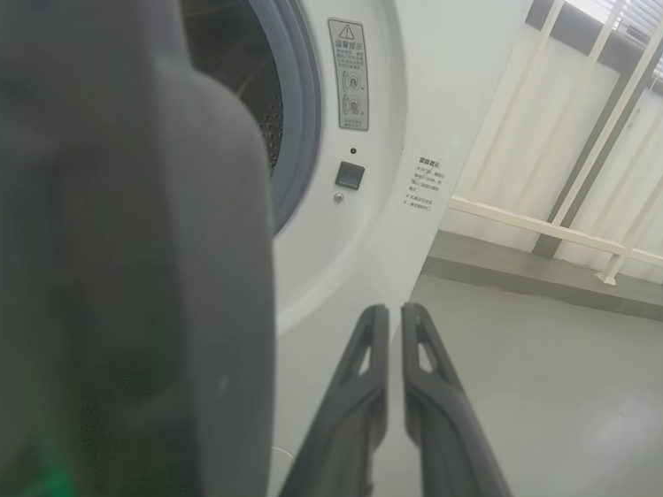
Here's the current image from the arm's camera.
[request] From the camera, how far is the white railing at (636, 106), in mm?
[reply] approx. 1399mm
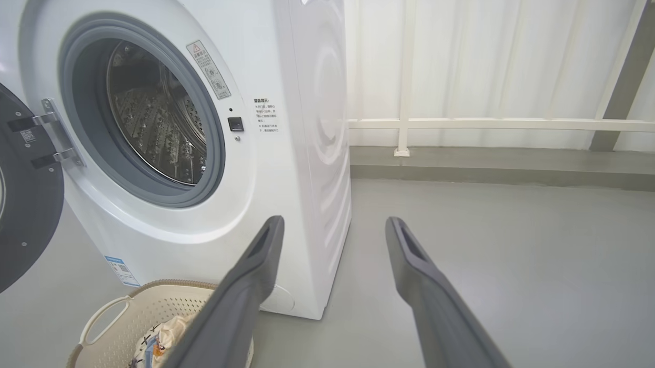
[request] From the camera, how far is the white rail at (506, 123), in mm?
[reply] approx. 1109mm
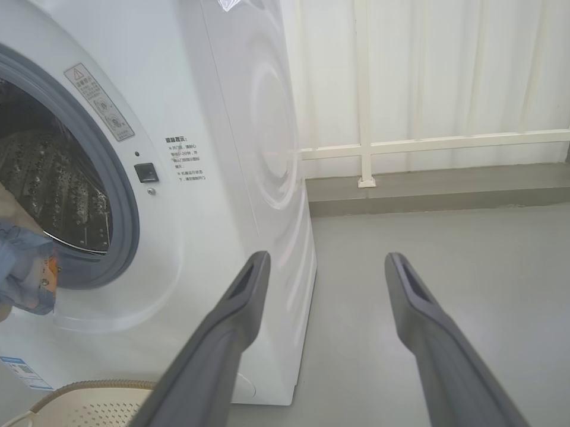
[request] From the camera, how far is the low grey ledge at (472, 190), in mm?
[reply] approx. 1038mm
